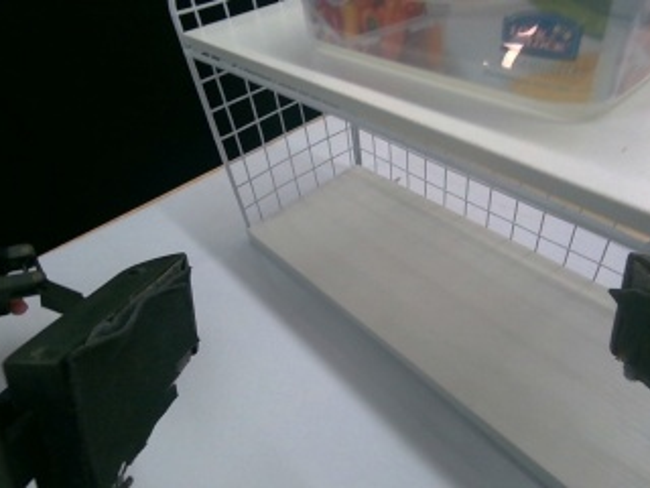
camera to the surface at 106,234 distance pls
Estimated at 51.0 centimetres.
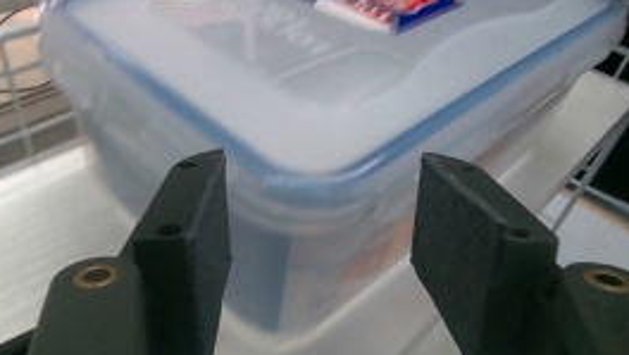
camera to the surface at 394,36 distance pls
Estimated at 19.3 centimetres.
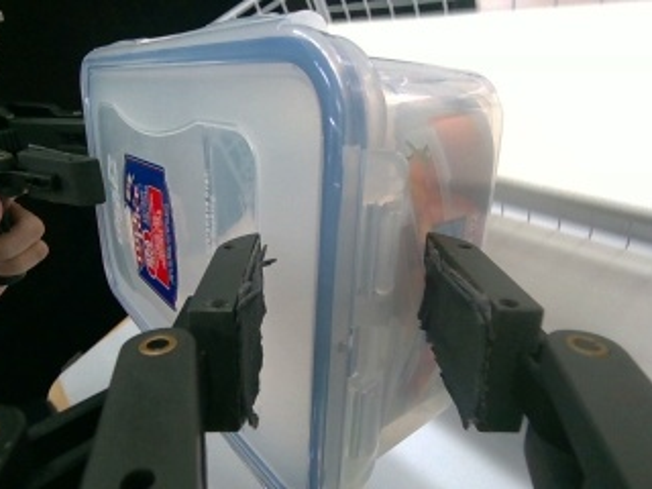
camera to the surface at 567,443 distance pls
Estimated at 6.1 centimetres.
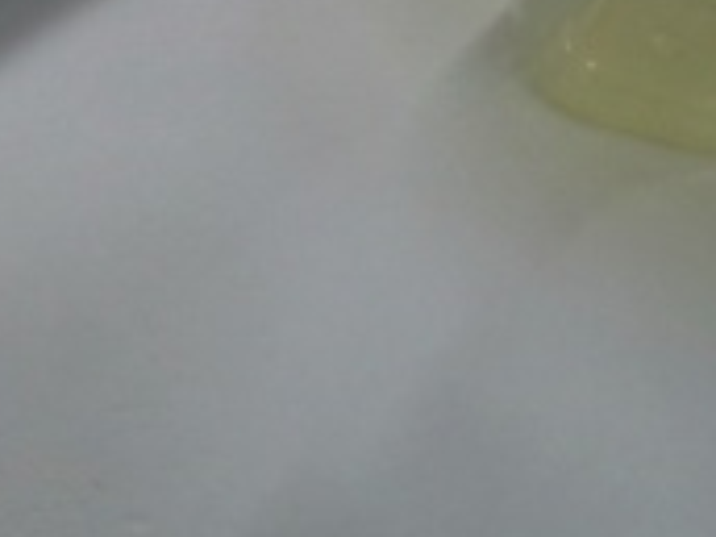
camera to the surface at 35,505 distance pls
Estimated at 14.5 centimetres.
